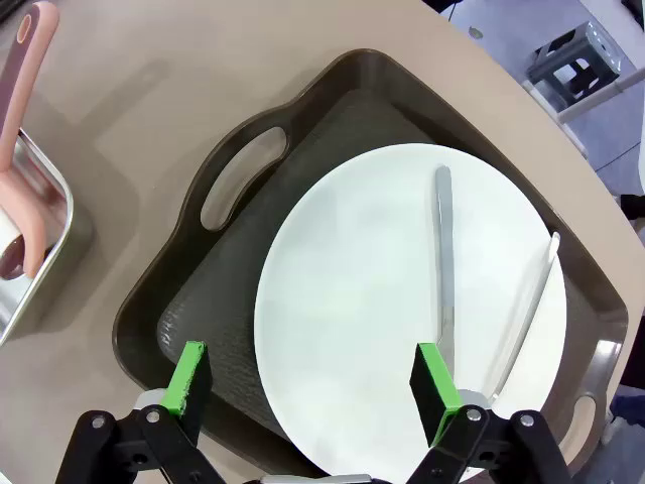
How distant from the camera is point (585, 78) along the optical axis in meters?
1.292

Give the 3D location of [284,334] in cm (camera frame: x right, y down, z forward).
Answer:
(-2.4, 5.2, 21.6)

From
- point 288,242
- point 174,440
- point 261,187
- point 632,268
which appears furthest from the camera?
point 632,268

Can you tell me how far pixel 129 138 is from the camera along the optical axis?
0.234 meters

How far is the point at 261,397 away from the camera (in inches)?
8.96

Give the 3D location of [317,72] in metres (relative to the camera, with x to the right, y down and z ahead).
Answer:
(-0.005, -0.140, 0.269)

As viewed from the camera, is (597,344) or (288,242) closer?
(288,242)

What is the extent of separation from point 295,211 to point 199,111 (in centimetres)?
10.9

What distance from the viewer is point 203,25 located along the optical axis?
254 mm

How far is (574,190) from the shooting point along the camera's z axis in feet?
1.034

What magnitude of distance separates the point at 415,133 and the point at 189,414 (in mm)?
257

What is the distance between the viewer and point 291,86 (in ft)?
0.864

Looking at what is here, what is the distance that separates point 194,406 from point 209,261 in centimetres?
14.0

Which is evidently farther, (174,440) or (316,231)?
(316,231)

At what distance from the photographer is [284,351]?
8.45 inches

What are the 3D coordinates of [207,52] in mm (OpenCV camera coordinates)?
(-93, -155, 253)

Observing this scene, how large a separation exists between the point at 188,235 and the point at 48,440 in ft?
0.653

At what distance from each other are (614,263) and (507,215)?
19.3 cm

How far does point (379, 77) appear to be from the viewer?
0.853ft

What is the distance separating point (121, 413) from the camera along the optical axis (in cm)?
20.9

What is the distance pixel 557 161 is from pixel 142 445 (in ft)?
1.304

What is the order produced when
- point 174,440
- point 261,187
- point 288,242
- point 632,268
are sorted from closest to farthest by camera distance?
point 174,440 → point 288,242 → point 261,187 → point 632,268

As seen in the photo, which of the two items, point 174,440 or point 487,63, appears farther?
point 487,63
